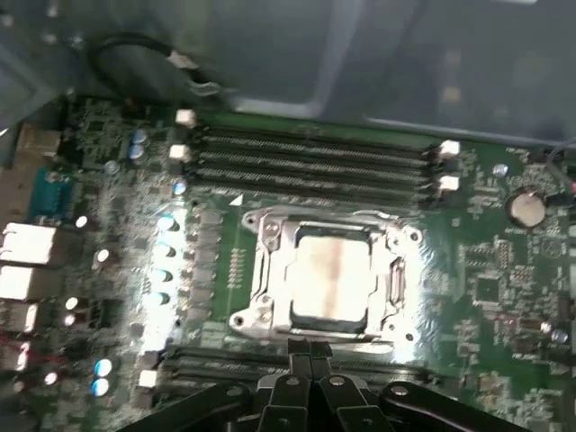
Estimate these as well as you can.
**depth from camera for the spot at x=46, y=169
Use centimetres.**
From the lens, the spot at x=46, y=169 is about 19.6 centimetres away.

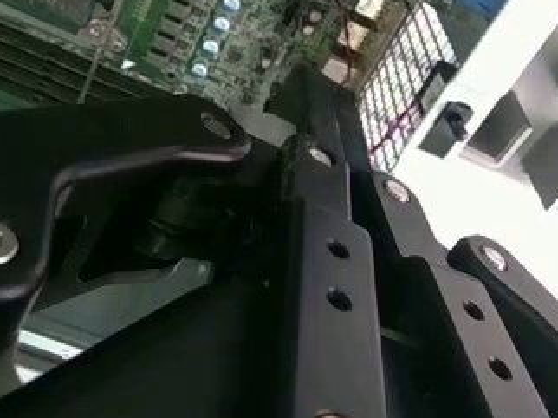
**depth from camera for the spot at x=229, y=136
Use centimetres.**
From the lens, the spot at x=229, y=136 is about 11.1 centimetres away.

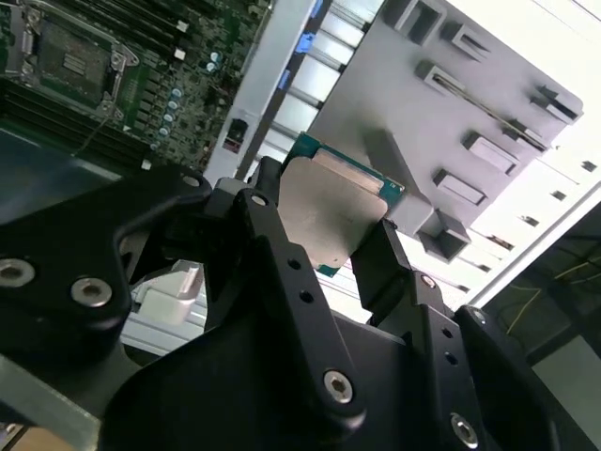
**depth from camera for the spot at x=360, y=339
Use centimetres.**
From the lens, the spot at x=360, y=339 is about 8.5 centimetres away.

